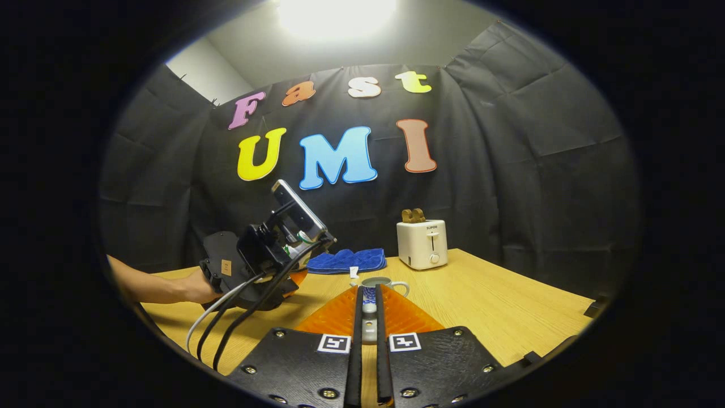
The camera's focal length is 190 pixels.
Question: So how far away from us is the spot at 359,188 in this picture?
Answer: 77.7 cm

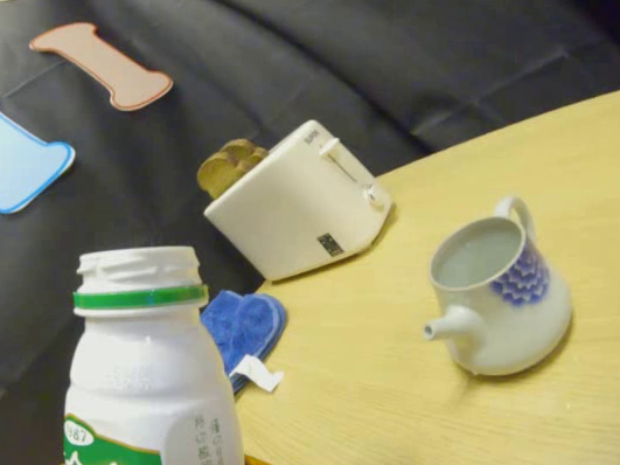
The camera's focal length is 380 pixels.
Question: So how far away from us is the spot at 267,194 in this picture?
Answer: 46.1 cm

